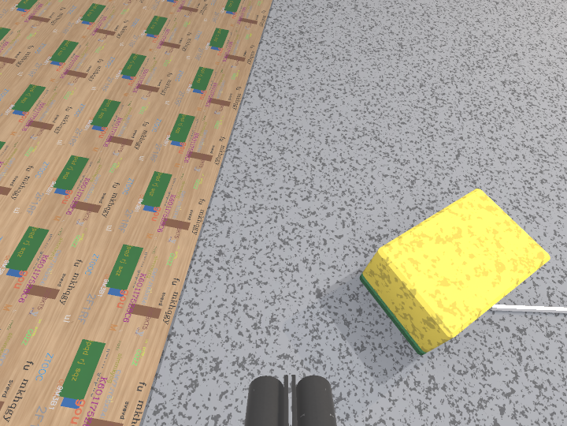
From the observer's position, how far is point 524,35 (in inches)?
16.53

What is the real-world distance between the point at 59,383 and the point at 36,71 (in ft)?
3.738

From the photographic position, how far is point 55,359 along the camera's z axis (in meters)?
0.960

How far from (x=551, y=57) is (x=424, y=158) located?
8.72 inches

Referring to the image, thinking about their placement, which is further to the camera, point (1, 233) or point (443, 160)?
point (1, 233)

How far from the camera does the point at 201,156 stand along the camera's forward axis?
134.7 centimetres

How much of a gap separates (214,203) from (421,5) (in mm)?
337

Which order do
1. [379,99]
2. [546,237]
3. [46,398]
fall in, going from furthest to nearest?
[46,398] → [379,99] → [546,237]

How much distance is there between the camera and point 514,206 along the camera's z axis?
291 mm

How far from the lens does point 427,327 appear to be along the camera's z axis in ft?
0.670

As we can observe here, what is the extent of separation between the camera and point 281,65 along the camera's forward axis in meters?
0.346

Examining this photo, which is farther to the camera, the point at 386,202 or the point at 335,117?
the point at 335,117

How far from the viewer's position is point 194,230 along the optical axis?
3.910ft

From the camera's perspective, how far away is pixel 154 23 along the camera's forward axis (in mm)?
1708

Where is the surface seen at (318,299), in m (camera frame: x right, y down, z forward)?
(0.021, 0.051, 0.235)

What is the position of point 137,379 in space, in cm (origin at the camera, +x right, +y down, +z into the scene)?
(-35.4, 40.1, 95.8)

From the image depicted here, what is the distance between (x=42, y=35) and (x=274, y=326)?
183.1 cm
